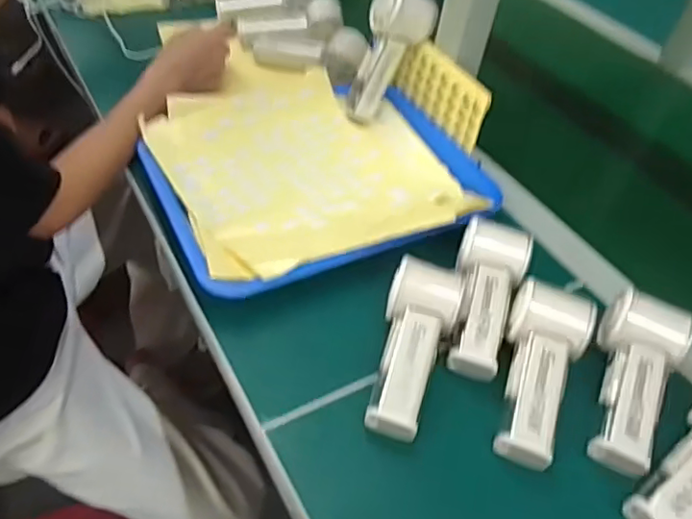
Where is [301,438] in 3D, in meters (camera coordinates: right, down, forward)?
(-0.035, 0.139, 0.457)

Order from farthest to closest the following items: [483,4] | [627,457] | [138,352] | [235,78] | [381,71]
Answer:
1. [138,352]
2. [235,78]
3. [381,71]
4. [483,4]
5. [627,457]

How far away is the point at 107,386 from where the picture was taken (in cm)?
72.7

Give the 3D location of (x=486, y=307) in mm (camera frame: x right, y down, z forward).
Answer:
(122, 41, 524)

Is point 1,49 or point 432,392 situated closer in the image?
point 432,392

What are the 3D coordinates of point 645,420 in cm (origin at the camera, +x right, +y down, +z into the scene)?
(22.7, 12.2, 46.6)

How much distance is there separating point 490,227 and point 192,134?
33.2 centimetres

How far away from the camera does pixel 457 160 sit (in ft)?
2.201

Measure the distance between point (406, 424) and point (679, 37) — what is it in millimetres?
753

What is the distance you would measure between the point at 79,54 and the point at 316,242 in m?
0.609

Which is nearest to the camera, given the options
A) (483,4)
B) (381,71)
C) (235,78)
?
(483,4)

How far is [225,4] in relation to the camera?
0.873 m

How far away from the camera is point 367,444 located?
1.535 ft

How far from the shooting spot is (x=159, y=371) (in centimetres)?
113.9

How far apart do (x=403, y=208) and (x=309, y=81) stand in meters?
0.216

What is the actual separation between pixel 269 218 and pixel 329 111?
20.1 centimetres

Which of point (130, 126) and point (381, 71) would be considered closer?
point (130, 126)

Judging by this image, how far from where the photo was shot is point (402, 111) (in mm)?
732

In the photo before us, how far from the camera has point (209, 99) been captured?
0.657 meters

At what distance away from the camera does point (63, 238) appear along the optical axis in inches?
32.50

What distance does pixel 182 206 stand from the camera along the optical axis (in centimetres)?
58.8

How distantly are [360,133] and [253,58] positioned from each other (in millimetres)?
225

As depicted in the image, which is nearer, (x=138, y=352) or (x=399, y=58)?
(x=399, y=58)
